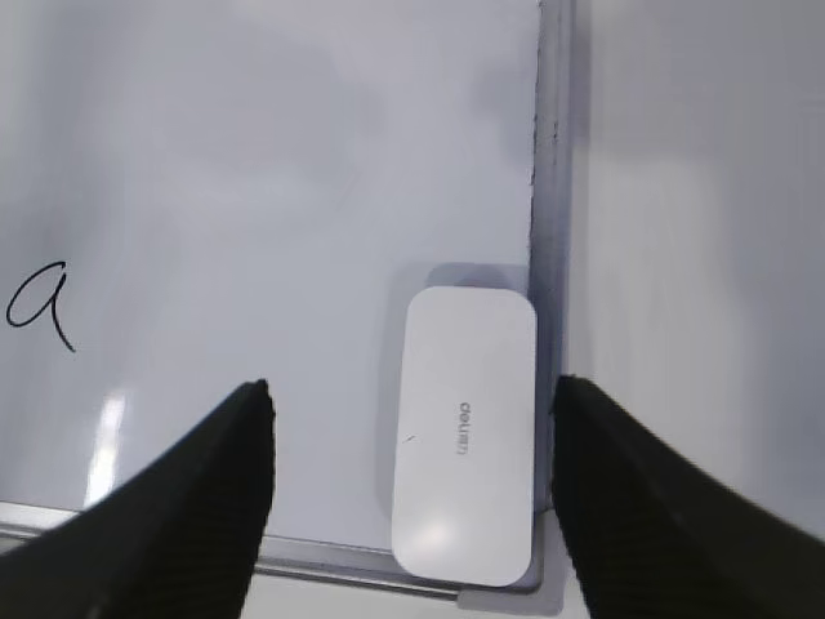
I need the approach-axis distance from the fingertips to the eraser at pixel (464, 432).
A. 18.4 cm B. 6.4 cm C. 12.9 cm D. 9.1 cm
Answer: C.
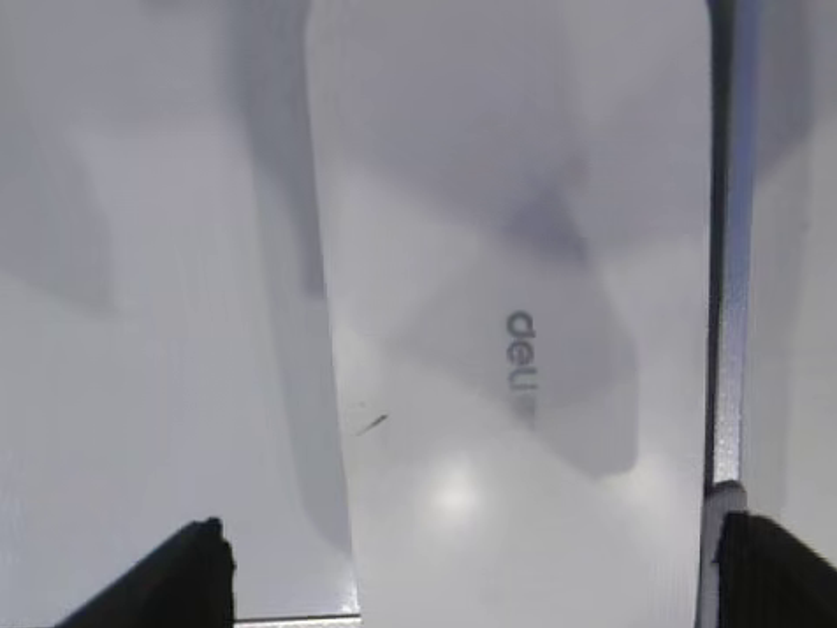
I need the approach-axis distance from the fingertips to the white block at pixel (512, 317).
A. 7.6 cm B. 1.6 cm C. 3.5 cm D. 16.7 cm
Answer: C.
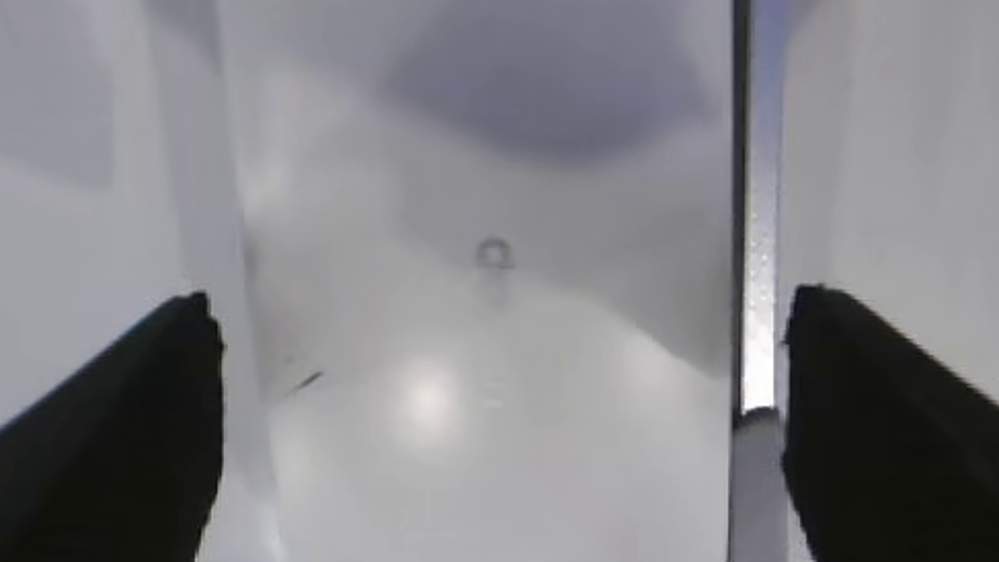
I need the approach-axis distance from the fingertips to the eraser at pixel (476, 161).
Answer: 1.4 cm.
